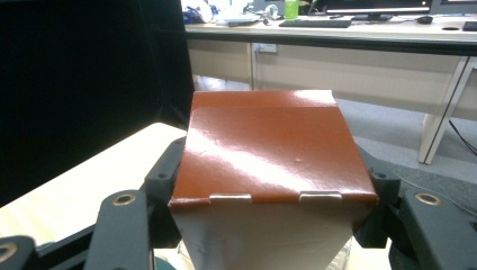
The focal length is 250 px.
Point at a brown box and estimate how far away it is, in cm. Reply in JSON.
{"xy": [273, 197], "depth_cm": 6.1}
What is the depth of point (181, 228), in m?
0.069
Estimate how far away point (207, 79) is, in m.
3.052
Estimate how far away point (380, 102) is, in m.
1.452
